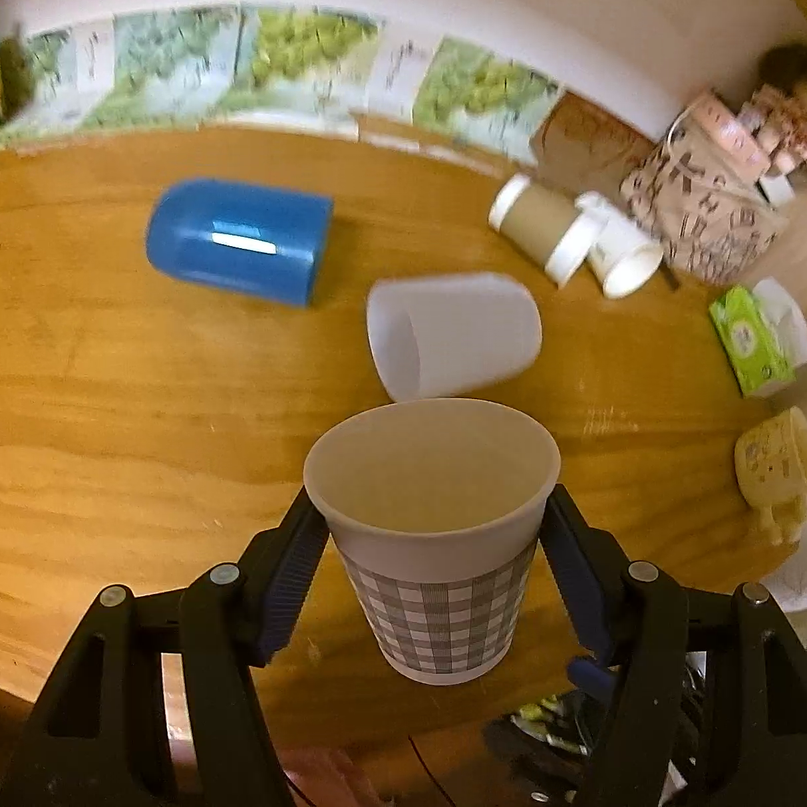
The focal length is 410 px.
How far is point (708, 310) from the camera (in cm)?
45.2
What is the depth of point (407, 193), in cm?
31.9
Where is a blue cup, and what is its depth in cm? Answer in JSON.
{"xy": [257, 241], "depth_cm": 18.6}
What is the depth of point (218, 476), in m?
0.181
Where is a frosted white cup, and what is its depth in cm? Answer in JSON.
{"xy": [442, 334], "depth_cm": 20.1}
